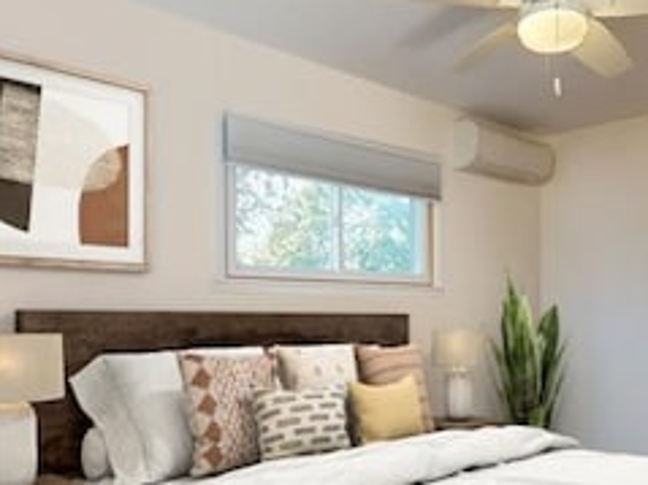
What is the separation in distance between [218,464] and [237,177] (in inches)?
62.6

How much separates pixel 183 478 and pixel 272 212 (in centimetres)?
166

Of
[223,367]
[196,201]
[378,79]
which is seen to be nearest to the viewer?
[223,367]

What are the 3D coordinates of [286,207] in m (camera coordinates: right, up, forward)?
(-0.18, 0.18, 4.22)

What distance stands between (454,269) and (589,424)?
1.51 m

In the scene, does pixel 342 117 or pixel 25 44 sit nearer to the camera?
pixel 25 44

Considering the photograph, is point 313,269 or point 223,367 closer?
point 223,367

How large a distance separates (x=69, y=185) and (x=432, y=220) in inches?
89.8

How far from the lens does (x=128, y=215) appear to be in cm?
351

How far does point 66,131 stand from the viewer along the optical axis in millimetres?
3365

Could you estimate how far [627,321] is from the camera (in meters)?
4.79

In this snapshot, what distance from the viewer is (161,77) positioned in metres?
3.67

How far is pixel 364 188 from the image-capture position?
4.40m

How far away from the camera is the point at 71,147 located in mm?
3375

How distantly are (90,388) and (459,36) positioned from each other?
2327mm

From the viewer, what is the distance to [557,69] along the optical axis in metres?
4.07

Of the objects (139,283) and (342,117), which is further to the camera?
(342,117)

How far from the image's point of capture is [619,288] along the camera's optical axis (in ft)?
16.0

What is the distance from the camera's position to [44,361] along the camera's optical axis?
2.73 metres

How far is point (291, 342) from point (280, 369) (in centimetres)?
48

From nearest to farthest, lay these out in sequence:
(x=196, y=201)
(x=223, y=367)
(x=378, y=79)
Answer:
(x=223, y=367)
(x=196, y=201)
(x=378, y=79)

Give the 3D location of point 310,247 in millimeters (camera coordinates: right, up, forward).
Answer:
(-48, -43, 4313)

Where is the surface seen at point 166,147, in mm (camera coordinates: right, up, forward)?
(-695, 426, 3673)
